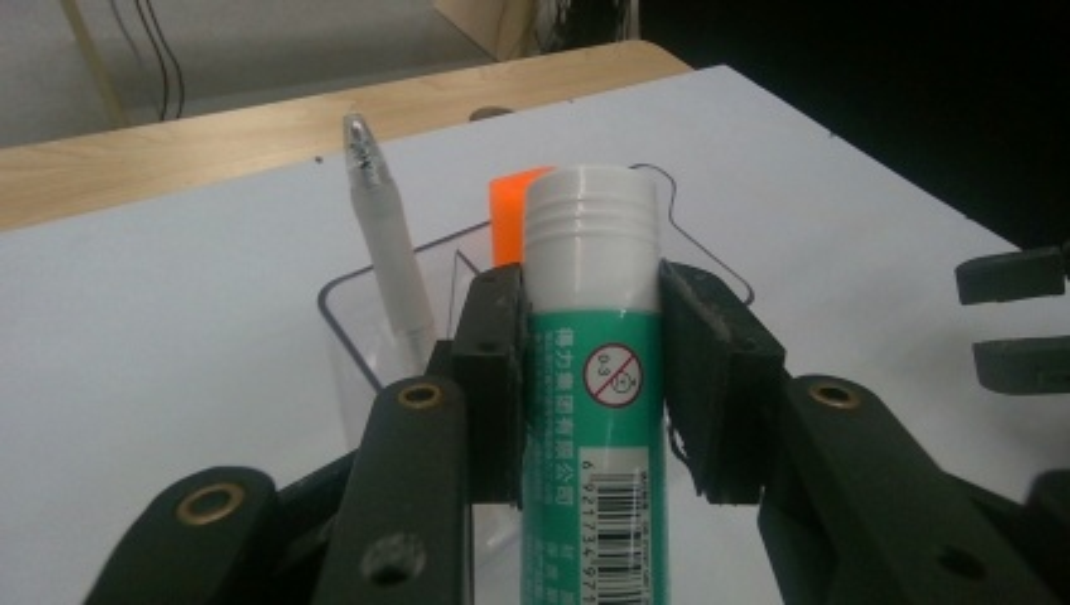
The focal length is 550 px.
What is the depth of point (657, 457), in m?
0.091
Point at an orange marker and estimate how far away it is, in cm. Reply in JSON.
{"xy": [505, 195], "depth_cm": 15.2}
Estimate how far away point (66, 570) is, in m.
0.173
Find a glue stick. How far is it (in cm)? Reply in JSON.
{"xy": [596, 447], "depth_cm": 8.8}
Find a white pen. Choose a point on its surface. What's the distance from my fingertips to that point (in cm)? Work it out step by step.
Where the fingertips would meet: pixel (583, 312), depth ≈ 11.2 cm
White pen: pixel (372, 190), depth ≈ 12.9 cm
Forward = object depth - fingertip depth = 12.9 - 11.2 = 1.7 cm
Right of the fingertips ≈ -4.8 cm
Down from the fingertips ≈ -2.8 cm
Total distance = √(forward² + right² + down²) = √(1.7² + (-4.8)² + (-2.8)²) = 5.8 cm
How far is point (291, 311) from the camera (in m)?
0.254
